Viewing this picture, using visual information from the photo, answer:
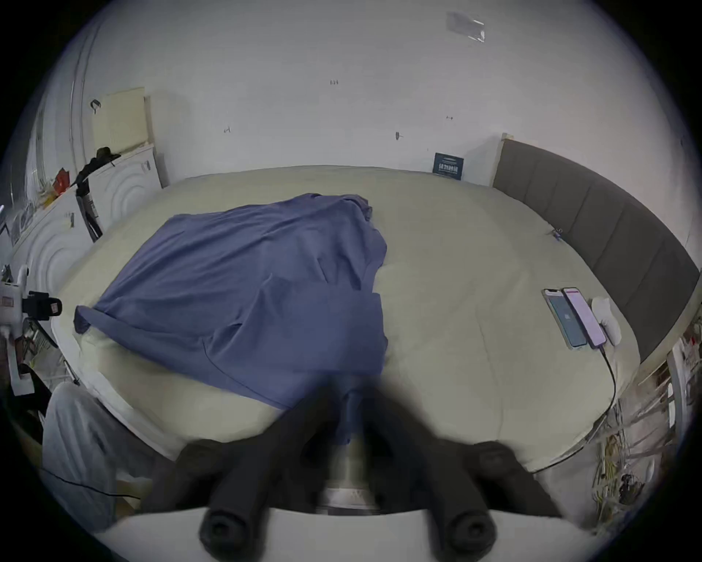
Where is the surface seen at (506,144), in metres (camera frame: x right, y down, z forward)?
(0.823, -0.724, 0.731)

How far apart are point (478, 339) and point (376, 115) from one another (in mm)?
1095

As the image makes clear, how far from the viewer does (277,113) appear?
82.3 cm

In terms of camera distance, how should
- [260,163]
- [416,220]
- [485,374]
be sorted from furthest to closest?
[260,163] → [416,220] → [485,374]

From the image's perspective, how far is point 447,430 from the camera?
0.164m

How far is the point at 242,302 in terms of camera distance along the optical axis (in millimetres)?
244

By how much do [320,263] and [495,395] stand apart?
0.968ft

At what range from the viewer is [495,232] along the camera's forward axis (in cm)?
46.3

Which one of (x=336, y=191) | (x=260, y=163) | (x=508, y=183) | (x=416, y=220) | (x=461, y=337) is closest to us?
(x=461, y=337)

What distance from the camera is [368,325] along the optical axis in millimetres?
227

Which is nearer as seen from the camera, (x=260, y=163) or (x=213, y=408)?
(x=213, y=408)

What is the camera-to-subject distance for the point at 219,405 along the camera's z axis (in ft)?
0.530

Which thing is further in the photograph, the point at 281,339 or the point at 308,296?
the point at 308,296

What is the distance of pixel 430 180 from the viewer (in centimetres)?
81.6

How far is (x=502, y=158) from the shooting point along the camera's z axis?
0.788 metres

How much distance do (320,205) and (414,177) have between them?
624 mm

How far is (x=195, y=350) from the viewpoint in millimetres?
188

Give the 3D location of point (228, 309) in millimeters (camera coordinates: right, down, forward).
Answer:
(-157, 36, 235)

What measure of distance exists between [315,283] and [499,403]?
27.9cm

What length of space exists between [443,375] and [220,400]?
246mm

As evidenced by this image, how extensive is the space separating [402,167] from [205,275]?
3.584ft

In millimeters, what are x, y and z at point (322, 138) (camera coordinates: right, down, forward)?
(-153, -756, 928)

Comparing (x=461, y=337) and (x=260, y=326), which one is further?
(x=461, y=337)
